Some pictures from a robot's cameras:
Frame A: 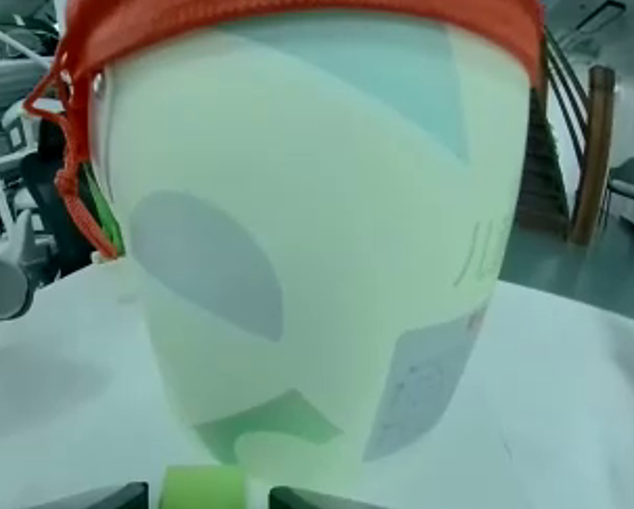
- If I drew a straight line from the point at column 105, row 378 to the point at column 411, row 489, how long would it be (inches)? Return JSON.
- {"value_in": 7.5}
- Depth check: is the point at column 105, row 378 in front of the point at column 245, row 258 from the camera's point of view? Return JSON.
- {"value": false}
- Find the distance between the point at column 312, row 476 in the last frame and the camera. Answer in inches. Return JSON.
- {"value_in": 4.3}
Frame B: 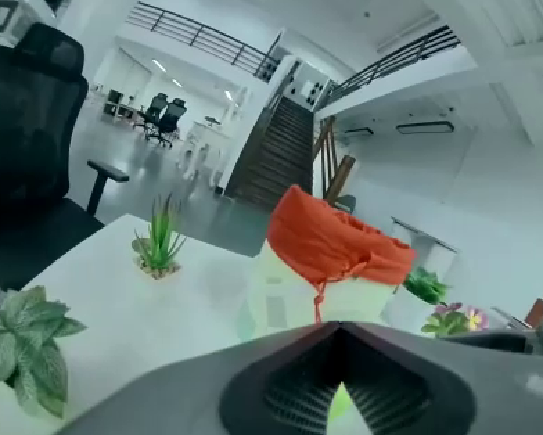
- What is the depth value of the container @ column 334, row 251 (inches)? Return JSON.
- {"value_in": 6.7}
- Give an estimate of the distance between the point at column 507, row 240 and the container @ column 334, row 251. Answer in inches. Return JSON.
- {"value_in": 100.3}
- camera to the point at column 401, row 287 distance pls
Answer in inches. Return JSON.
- {"value_in": 15.1}
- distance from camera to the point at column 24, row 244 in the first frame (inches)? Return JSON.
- {"value_in": 31.1}
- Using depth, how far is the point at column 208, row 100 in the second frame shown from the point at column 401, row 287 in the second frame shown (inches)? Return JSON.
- {"value_in": 218.5}
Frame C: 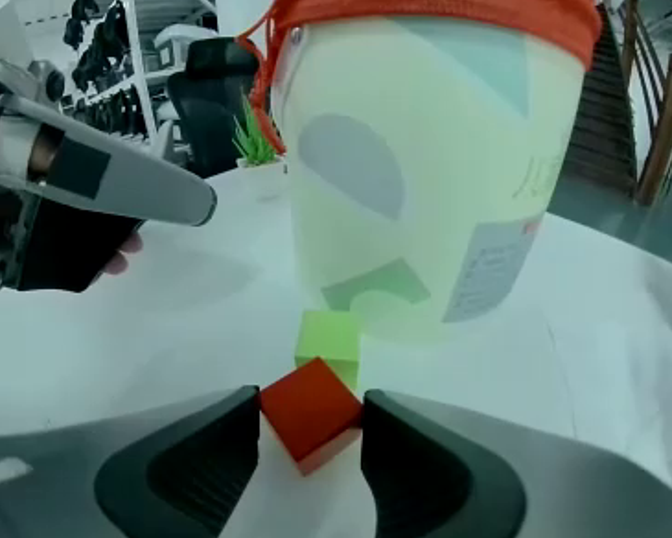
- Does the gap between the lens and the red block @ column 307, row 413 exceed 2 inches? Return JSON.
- {"value": true}
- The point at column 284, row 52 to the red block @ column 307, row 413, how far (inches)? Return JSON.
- {"value_in": 6.3}
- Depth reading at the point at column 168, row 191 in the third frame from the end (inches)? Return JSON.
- {"value_in": 3.1}
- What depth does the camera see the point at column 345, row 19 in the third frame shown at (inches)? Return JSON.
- {"value_in": 3.2}
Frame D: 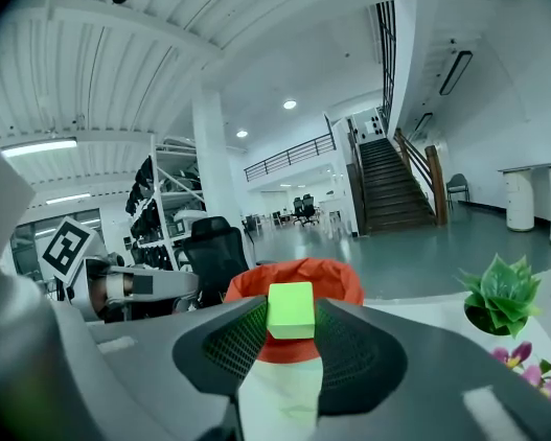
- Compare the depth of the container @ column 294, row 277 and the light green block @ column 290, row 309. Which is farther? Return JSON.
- {"value": "container"}
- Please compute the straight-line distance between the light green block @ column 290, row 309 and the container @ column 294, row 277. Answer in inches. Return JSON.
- {"value_in": 6.9}
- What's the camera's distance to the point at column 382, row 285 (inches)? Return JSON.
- {"value_in": 44.1}
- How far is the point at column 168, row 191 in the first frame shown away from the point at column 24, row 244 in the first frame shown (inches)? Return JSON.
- {"value_in": 46.1}
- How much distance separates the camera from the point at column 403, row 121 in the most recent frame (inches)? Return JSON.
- {"value_in": 100.9}
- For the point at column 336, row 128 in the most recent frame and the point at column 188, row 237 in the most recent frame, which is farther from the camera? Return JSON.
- {"value": "point at column 336, row 128 in the most recent frame"}
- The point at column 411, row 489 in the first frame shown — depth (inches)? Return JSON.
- {"value_in": 4.7}
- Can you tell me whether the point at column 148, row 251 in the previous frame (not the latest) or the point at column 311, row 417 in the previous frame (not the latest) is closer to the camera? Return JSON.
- {"value": "point at column 311, row 417 in the previous frame (not the latest)"}
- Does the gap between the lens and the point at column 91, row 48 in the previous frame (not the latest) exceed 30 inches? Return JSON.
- {"value": true}
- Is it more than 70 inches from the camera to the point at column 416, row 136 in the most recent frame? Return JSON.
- {"value": true}
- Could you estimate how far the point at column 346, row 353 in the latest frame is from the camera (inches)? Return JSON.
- {"value_in": 2.6}
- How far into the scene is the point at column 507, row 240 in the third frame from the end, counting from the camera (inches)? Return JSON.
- {"value_in": 49.0}
